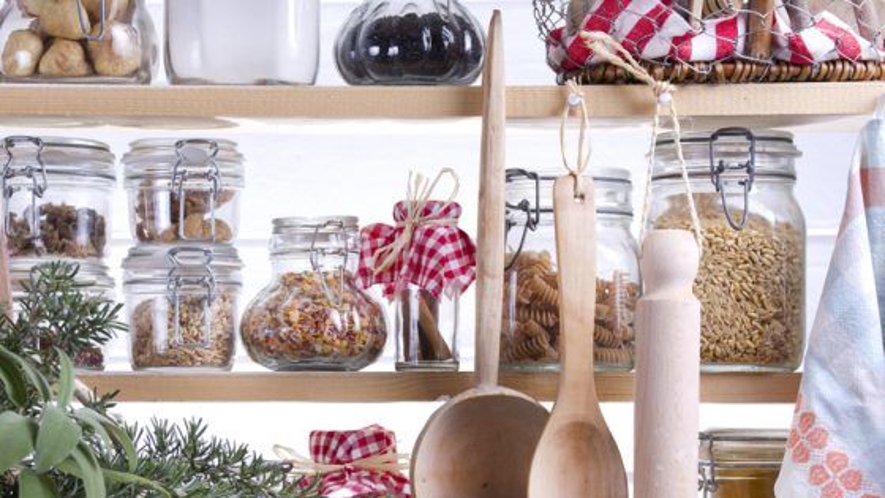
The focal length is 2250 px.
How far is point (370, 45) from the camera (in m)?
1.678
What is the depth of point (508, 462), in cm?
163.4
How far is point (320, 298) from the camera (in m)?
1.688
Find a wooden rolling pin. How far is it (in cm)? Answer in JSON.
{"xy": [667, 457], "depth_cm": 154.2}
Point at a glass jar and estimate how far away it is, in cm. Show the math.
Pixel: (740, 242)
Edges: (718, 132), (765, 369)
Span in pixels = sqrt((765 - 718)^2 + (369 - 132)^2) = 242 px
Real span ≈ 17.8 cm
Distance = focal length * real span / span in pixels = 2250 * 17.8 / 242 = 165.5 cm
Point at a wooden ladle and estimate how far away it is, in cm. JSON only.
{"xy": [482, 415], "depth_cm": 162.4}
